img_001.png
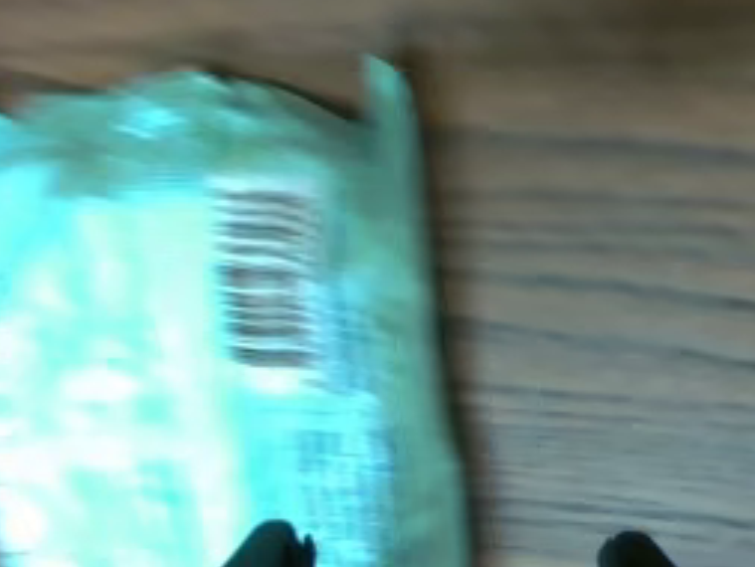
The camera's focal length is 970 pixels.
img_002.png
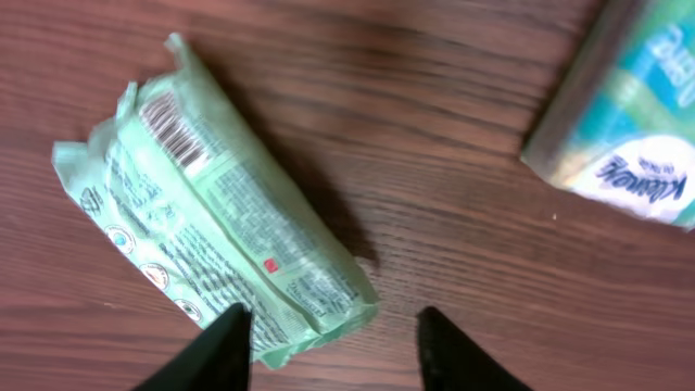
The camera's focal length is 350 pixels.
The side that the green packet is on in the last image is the left.
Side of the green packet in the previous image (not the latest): left.
